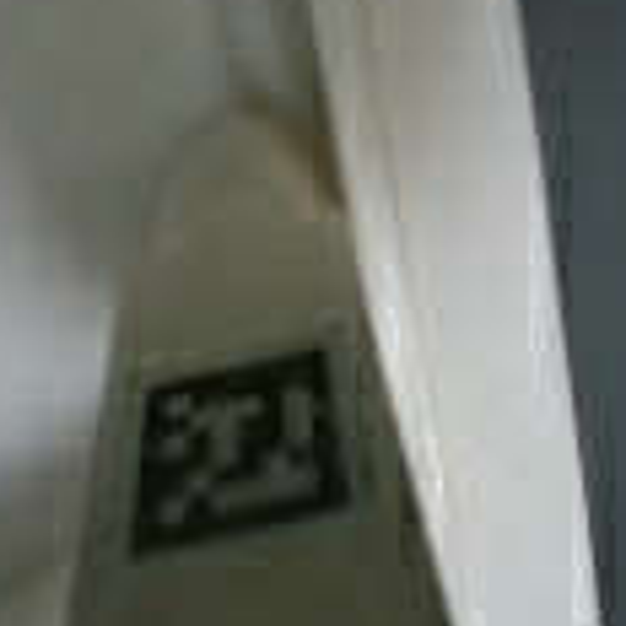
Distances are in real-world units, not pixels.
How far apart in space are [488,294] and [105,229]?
0.210ft

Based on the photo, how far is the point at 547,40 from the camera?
149 mm

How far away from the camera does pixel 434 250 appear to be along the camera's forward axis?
0.407 ft

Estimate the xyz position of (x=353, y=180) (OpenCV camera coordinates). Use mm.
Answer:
(6, -11, 120)

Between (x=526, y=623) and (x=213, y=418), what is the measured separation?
2.75 inches

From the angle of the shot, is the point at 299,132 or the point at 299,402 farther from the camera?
the point at 299,132

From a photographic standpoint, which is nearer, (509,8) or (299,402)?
(299,402)

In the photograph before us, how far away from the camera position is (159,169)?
5.64 inches

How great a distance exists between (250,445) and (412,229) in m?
0.04

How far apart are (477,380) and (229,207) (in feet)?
0.13

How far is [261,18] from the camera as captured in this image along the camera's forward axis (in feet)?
0.46

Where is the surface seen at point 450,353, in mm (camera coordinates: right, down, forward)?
(20, 3, 128)

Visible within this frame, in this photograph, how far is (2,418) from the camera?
0.490 feet

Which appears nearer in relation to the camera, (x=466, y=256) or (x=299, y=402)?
(x=299, y=402)

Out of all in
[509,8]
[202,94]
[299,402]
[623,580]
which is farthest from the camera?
[623,580]

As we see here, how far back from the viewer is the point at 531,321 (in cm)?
12.8

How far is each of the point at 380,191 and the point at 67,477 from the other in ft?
0.22

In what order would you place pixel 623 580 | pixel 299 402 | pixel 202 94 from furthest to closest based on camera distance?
pixel 623 580
pixel 202 94
pixel 299 402

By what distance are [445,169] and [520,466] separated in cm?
3.0

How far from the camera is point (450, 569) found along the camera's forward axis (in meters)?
0.14

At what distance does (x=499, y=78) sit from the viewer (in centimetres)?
12.0

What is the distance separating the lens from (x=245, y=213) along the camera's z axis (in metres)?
0.12

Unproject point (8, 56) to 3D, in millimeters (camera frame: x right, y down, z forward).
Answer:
(-50, -24, 137)
